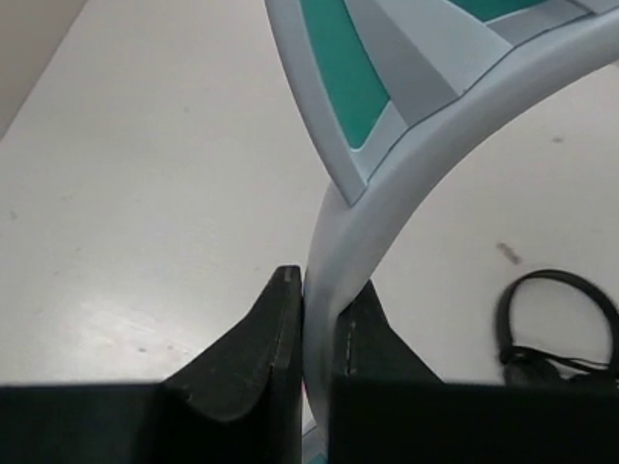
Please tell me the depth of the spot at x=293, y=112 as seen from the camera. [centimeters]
67.3 centimeters
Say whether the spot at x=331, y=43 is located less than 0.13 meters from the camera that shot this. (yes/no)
Yes
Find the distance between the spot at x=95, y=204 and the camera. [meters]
0.614 meters
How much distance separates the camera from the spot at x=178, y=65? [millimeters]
674 millimeters
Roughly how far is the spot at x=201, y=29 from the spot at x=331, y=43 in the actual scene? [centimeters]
65.1 centimeters
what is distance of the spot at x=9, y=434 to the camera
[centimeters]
3.4 centimeters
